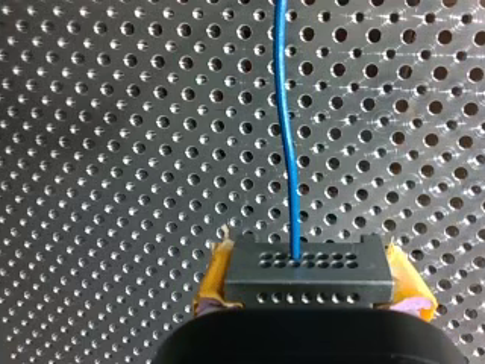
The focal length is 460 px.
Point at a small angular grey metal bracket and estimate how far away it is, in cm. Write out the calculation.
Location: (338, 276)
Endpoints: (228, 271), (390, 271)
Apparent size = 390 − 228 = 162 px
Actual size ≈ 4.3 cm
Depth = focal length × actual size / apparent size = 460 × 4.3 / 162 = 12.2 cm
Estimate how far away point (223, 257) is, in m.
0.13
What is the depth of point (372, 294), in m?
0.12
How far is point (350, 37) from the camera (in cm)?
27.3
